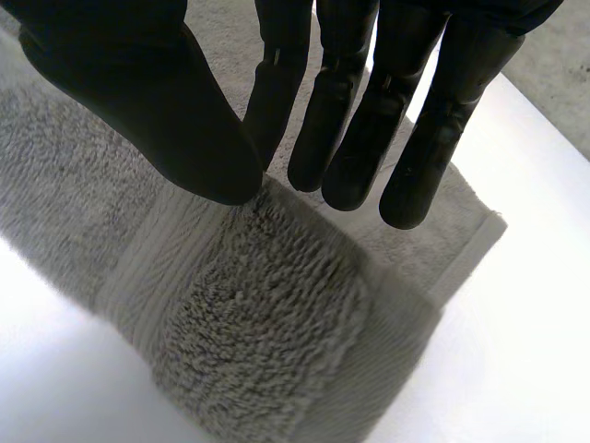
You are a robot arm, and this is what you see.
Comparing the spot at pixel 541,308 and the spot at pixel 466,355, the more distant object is the spot at pixel 541,308.
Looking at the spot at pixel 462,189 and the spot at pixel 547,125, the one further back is the spot at pixel 547,125.
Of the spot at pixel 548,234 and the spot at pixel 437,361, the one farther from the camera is the spot at pixel 548,234.
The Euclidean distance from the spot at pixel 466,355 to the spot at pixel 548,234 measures 8.0 inches.
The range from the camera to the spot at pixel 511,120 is 19.0 inches.
